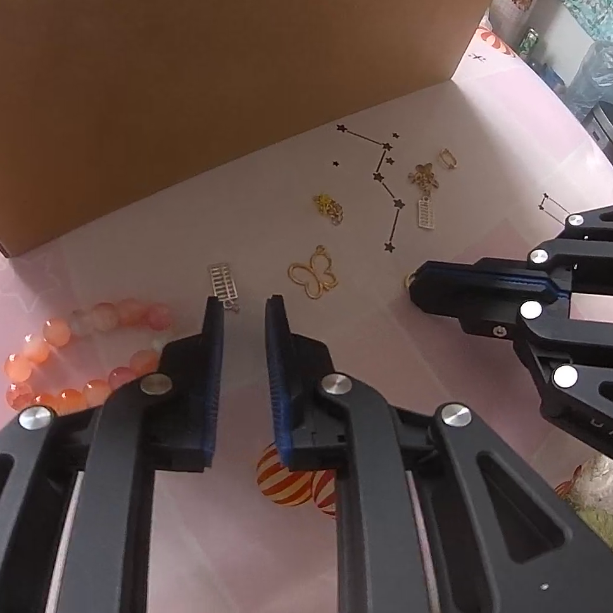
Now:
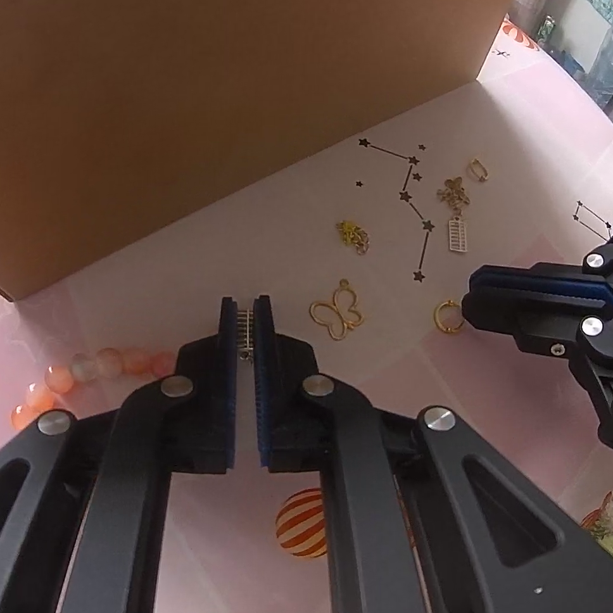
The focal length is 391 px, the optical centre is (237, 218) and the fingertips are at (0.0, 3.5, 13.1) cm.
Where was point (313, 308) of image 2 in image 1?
[291, 269]
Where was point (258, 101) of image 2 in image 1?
[248, 83]
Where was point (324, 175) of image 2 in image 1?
[304, 154]
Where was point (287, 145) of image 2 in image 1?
[272, 125]
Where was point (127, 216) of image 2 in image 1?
[124, 181]
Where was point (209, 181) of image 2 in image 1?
[200, 153]
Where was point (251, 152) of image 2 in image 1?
[239, 128]
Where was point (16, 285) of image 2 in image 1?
[14, 242]
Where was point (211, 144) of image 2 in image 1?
[204, 118]
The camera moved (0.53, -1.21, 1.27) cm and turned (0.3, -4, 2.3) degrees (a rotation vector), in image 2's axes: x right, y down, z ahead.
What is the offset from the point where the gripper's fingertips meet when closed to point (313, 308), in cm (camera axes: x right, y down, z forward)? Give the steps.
In image 1: (291, 269)
Lens distortion: small
Corrected for the turn = (291, 269) rotated by (-0.3, 4, -2.3) degrees = (321, 269)
Parallax in y = 269 - 308 = -39 px
Pixels from centre = 269 - 218 = 51 px
Depth = (focal length · move down - pixels from centre · move ahead) / parallax = (391 · (-1.21) - 51 · 1.27) / (-39) = (-473.11 - 64.77) / (-39) = -537.88 / (-39) = 13.8 cm
Right of the camera ≈ 2.8 cm
Down from the camera ≈ 3.3 cm
From the fingertips = (right, down, depth) - fingertips = (2.8, 3.3, 13.8) - (0.0, 3.5, 13.1) = (2.8, -0.2, 0.7) cm
Would the fingertips close on that exact spot? maybe
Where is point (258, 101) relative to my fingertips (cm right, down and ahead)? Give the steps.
In image 1: (248, 83)
Lens distortion: too large to triangulate
Estimated depth ≈ 12.1 cm
Right of the camera = (x - centre x) · depth / focal length = (258 - 237) · 12.1 / 391 = 0.6 cm
Down from the camera = (y - centre y) · depth / focal length = (101 - 218) · 12.1 / 391 = -3.6 cm
From the fingertips = (right, down, depth) - fingertips = (0.6, -3.6, 12.1) - (0.0, 3.5, 13.1) = (0.6, -7.1, -1.0) cm
Would the fingertips close on that exact spot? no
